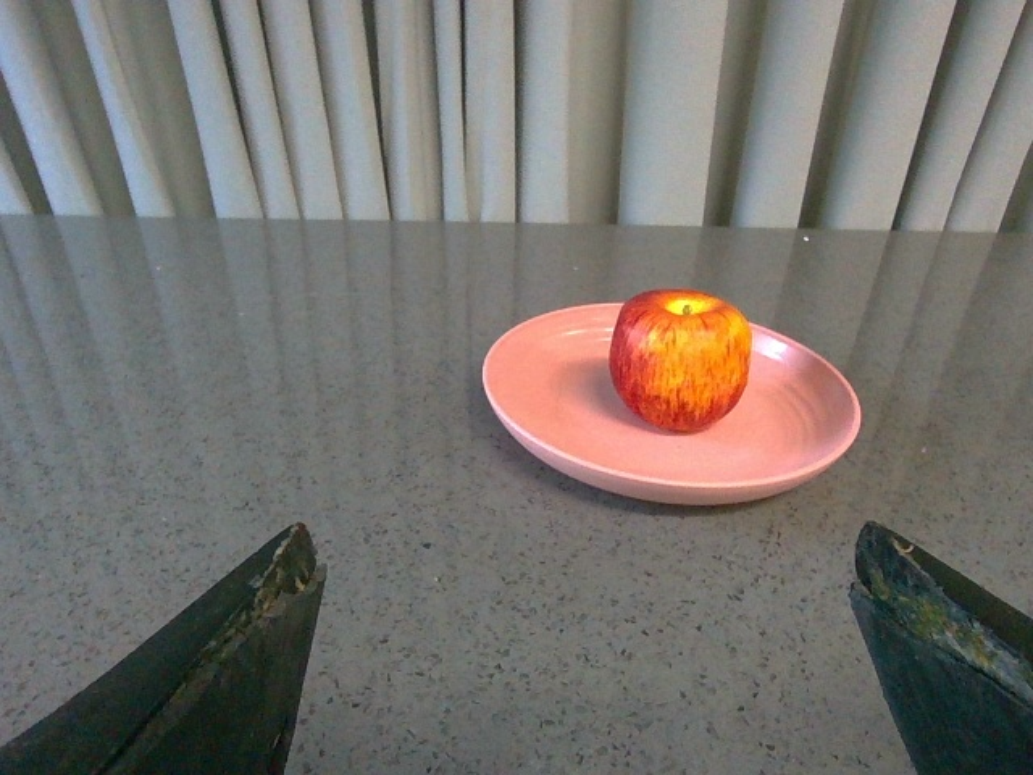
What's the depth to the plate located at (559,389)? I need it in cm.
roughly 37.4 centimeters
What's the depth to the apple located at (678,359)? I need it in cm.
roughly 30.3 centimeters
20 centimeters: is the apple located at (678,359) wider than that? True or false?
false
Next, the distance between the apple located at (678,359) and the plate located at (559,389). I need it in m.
roughly 0.088 meters
